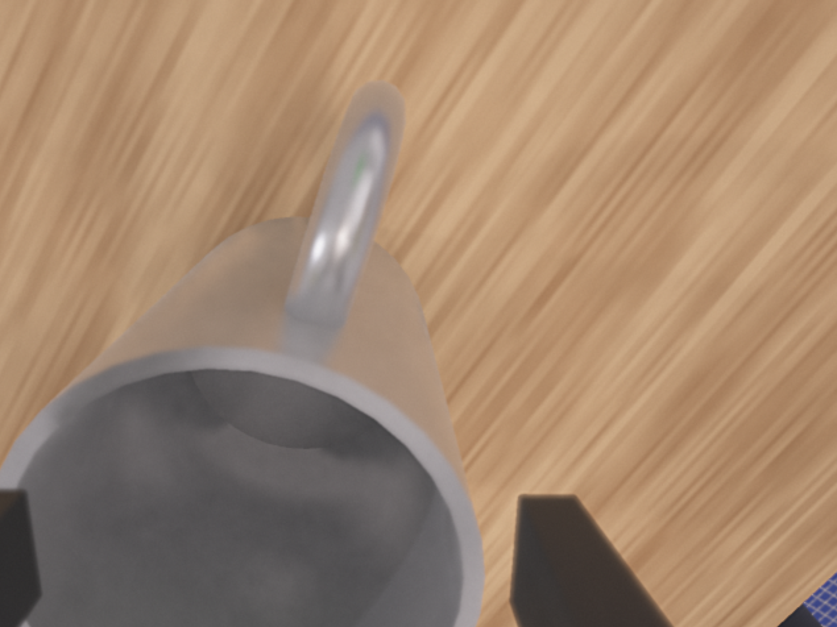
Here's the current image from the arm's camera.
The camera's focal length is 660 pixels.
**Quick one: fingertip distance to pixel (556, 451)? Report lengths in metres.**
0.140 m

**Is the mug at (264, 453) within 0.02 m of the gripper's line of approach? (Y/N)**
N

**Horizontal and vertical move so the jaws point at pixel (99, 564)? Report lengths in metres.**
0.037 m left, then 0.027 m down

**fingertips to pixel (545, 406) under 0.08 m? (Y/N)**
N

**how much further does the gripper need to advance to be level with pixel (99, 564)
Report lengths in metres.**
0.033 m

